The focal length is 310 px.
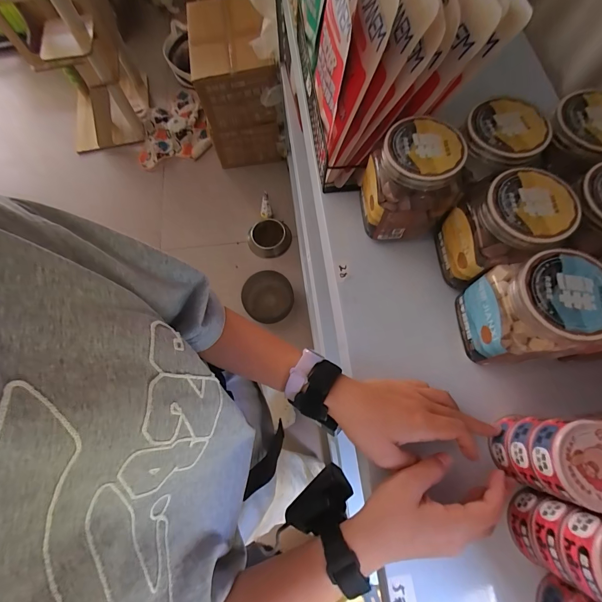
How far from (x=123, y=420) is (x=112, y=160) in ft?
5.915

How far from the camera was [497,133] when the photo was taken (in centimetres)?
32.1

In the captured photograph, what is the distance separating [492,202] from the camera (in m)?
0.301

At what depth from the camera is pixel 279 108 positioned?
1175 mm

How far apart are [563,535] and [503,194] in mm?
291

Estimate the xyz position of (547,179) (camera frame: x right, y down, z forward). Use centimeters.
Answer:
(23.6, -11.8, 30.5)

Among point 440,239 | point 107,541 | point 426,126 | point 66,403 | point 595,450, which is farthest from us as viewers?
point 440,239

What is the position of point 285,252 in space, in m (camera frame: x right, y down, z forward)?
(-0.073, -0.217, 1.376)

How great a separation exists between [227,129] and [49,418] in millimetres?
1346

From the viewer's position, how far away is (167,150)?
1.482 m

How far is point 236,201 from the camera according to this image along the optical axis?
149.2 cm

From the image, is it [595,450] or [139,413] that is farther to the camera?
[595,450]

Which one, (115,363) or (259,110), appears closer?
(115,363)

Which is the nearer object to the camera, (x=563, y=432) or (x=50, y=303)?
(x=50, y=303)

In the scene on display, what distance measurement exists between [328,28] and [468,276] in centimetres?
30.4

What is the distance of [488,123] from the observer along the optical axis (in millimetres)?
327

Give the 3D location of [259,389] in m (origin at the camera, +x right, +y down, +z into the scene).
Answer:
(-0.063, 0.129, 0.466)

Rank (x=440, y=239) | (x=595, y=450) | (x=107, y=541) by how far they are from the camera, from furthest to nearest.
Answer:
(x=440, y=239) → (x=595, y=450) → (x=107, y=541)

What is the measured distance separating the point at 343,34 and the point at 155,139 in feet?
4.864

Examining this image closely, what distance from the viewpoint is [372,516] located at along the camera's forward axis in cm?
28.1

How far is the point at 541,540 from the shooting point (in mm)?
277

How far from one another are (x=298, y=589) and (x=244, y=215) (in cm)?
140.9

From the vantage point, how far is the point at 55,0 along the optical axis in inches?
38.37
